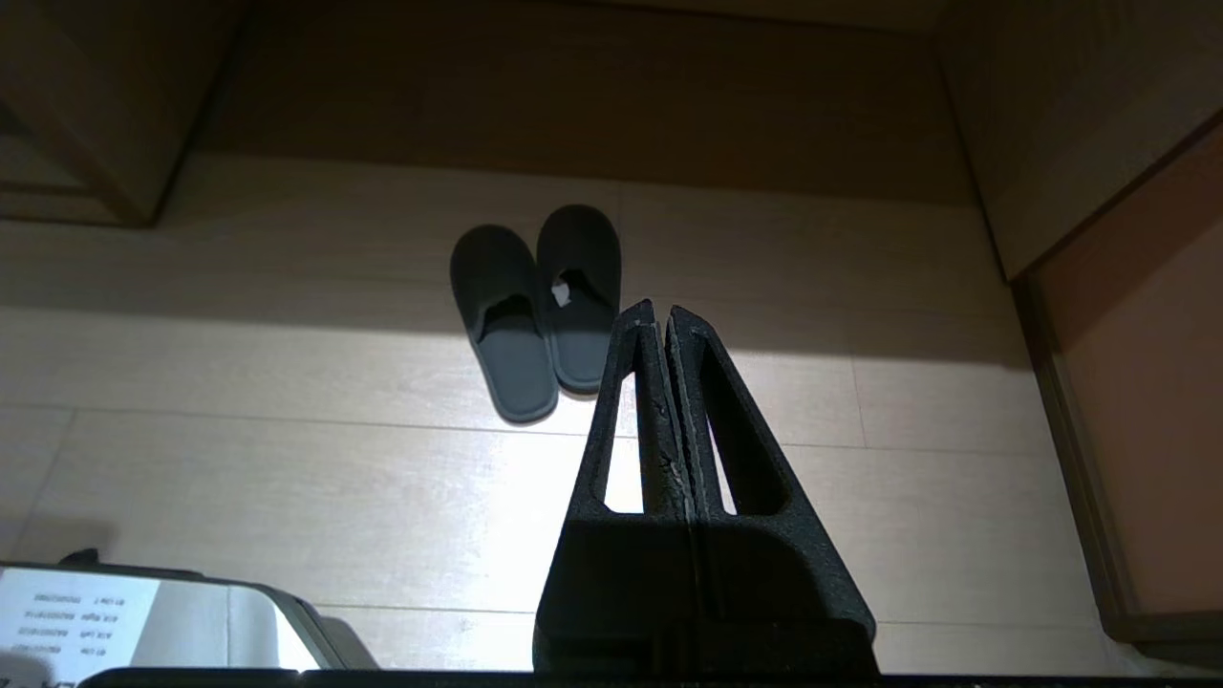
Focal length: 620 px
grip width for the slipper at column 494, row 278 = 9.1 centimetres
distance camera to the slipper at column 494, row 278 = 75.4 centimetres
